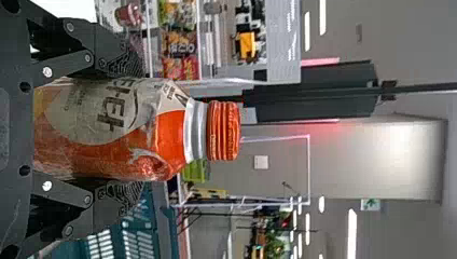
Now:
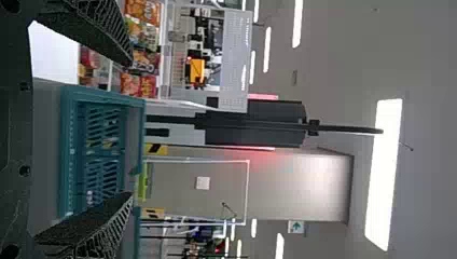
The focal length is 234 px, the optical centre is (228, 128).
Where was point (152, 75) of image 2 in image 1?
[194, 55]
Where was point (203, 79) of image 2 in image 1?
[254, 53]
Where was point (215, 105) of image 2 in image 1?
[263, 78]
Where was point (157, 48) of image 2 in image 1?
[195, 25]
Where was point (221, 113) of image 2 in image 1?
[271, 87]
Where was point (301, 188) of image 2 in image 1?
[375, 162]
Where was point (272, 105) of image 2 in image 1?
[332, 70]
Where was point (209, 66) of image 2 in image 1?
[260, 38]
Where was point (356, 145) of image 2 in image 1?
[449, 105]
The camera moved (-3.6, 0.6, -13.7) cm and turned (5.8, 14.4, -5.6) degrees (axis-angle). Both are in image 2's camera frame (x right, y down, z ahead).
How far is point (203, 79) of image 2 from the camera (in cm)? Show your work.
Same point in image 1: (254, 53)
Lens distortion: small
Corrected for the turn = (254, 53) rotated by (-5.8, -14.4, 5.6) degrees = (201, 78)
Shift in x = 201 - 203 = -2 px, too small to triangulate
Depth by eye ≈ 841.3 cm
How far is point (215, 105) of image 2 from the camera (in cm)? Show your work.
Same point in image 1: (263, 78)
Lens distortion: small
Corrected for the turn = (263, 78) rotated by (-5.8, -14.4, 5.6) degrees = (207, 103)
Shift in x = 207 - 215 = -8 px, too small to triangulate
Depth by eye ≈ 164.0 cm
